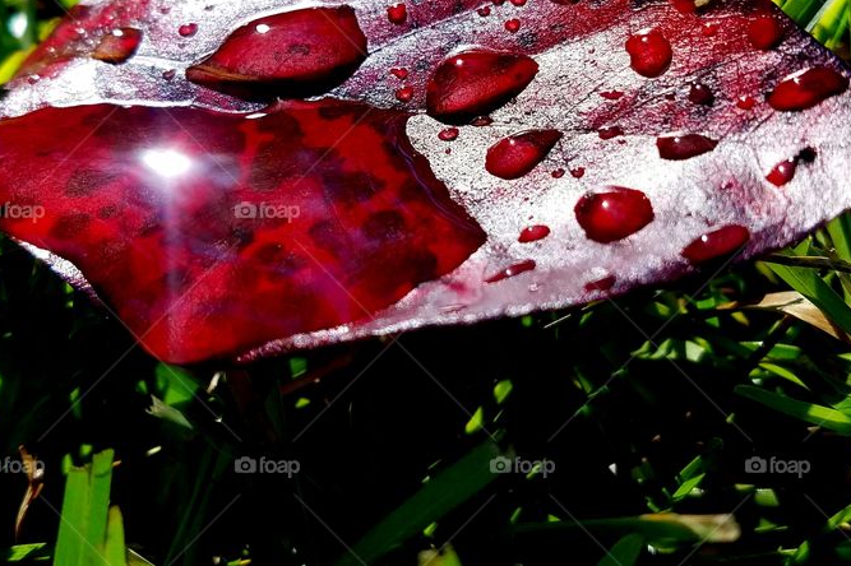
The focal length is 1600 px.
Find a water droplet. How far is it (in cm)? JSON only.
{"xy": [287, 50], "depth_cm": 10.1}
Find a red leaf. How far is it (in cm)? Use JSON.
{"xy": [425, 116], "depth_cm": 9.7}
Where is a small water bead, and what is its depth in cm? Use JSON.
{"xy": [476, 83], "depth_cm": 9.7}
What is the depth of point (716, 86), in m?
0.094
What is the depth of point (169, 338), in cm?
8.6
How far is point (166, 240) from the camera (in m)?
0.089
